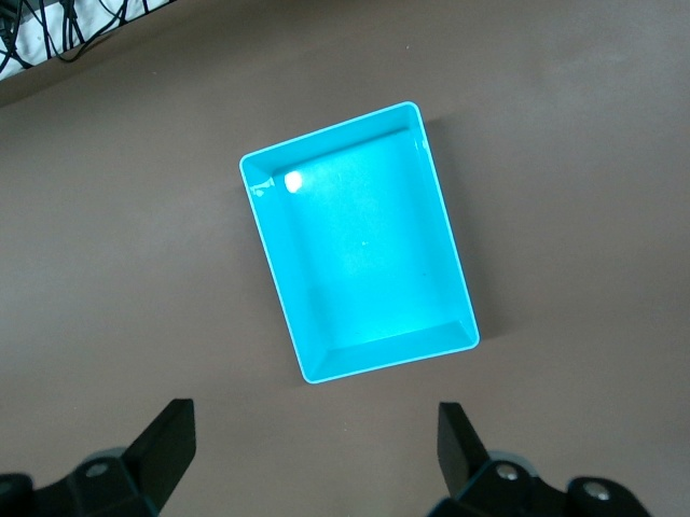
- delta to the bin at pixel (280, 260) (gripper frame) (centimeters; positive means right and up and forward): [-7.9, 1.1, 42.6]
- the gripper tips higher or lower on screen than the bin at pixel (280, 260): lower
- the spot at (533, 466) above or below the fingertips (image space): below
